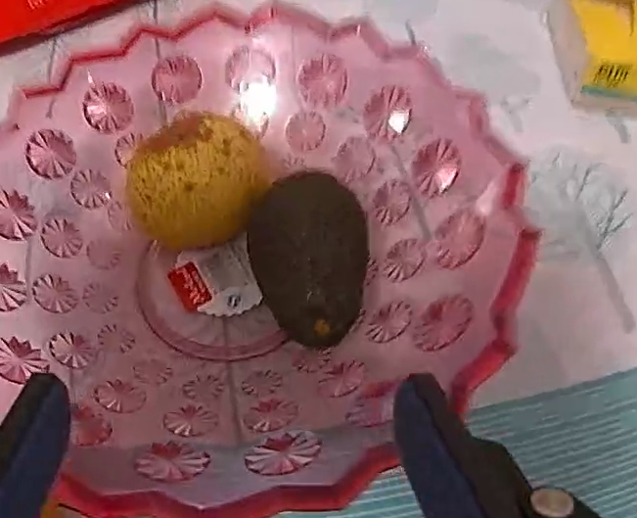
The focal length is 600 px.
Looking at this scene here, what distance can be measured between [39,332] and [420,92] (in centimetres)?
22.3

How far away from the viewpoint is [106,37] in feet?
1.378

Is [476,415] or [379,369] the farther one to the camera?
[476,415]

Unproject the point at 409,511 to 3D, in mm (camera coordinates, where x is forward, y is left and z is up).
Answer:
(246, -43, -111)

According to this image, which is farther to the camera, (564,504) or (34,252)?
(34,252)

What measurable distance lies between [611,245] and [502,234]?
115 mm

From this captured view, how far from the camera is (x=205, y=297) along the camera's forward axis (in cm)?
29.7

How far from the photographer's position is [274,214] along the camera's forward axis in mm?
265

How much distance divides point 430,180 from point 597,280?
113mm

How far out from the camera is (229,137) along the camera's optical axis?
0.278 meters

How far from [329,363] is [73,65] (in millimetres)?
214

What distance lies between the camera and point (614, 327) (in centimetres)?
29.0

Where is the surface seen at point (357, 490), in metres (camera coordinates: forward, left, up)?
(0.186, -0.014, -0.075)

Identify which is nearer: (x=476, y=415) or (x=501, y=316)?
(x=501, y=316)

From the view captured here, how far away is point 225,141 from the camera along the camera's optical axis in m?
0.276

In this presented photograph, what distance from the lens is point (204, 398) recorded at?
25.8 centimetres

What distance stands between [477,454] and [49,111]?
0.966 feet

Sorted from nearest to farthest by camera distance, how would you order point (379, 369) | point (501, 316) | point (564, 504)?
point (564, 504)
point (501, 316)
point (379, 369)

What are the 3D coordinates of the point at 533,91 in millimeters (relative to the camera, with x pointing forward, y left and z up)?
(382, -151, 111)

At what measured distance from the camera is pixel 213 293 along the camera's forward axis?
0.297 m

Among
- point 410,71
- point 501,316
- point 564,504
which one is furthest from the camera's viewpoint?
point 410,71

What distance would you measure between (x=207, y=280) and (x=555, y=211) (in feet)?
0.657

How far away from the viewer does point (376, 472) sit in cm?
19.1
